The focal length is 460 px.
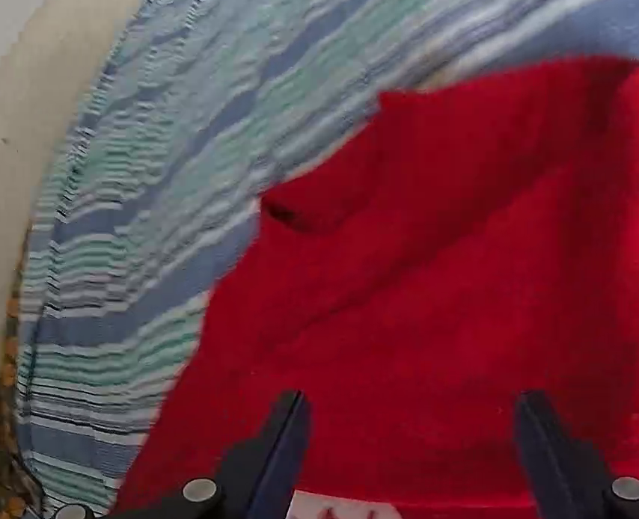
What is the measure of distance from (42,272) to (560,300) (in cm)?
95.4

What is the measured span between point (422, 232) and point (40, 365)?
0.820 m

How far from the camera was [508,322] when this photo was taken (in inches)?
6.41

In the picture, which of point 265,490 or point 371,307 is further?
point 371,307

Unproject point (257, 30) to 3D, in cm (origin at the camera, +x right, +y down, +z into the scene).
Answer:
(-9.6, -31.2, 57.4)

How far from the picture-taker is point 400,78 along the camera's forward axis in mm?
270

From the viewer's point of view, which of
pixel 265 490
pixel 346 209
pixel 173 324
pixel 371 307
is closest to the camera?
pixel 265 490

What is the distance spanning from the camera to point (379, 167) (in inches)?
9.98

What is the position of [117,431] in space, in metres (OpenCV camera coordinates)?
(-0.304, 0.241, 0.591)

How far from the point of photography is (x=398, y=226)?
230 millimetres

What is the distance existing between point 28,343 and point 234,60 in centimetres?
65.5

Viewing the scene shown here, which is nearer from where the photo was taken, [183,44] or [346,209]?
[346,209]

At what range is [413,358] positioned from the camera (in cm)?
19.3

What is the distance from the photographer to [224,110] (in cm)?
55.1

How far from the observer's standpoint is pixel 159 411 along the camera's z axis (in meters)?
0.458

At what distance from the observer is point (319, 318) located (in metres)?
0.254

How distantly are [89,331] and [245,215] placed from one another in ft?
1.564

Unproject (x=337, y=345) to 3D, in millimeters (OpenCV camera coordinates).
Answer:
(9, 45, 236)

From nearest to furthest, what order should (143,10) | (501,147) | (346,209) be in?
(501,147) → (346,209) → (143,10)

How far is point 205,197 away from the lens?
0.503 meters

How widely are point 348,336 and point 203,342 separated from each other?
19.5cm

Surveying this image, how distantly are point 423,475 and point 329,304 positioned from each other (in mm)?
109

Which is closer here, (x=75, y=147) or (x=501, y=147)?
(x=501, y=147)
